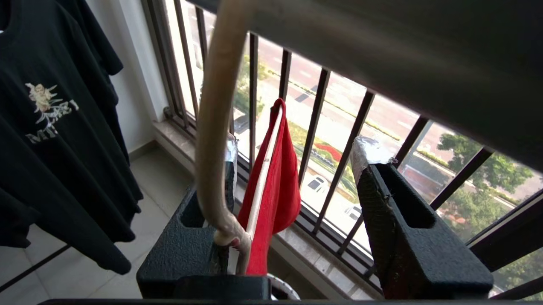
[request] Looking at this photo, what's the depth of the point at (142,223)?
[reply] Roughly 1.491 meters.
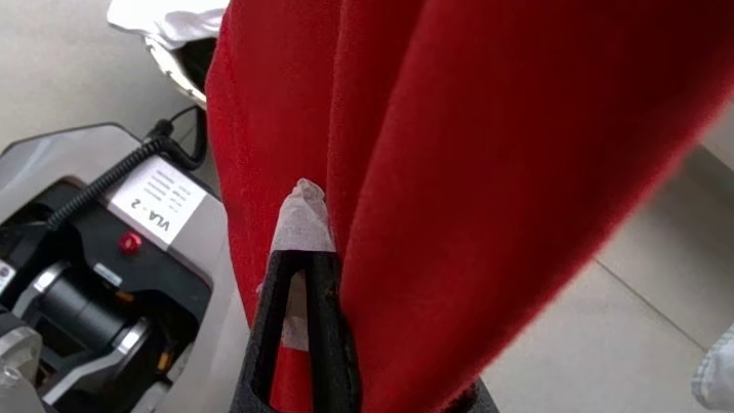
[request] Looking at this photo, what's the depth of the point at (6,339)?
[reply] Roughly 0.352 meters.
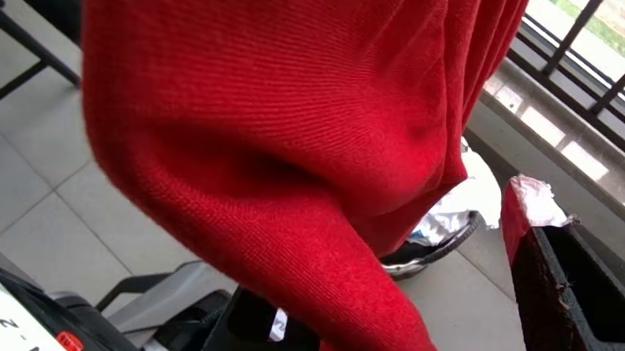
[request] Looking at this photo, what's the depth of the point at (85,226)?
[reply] Roughly 1.339 meters.
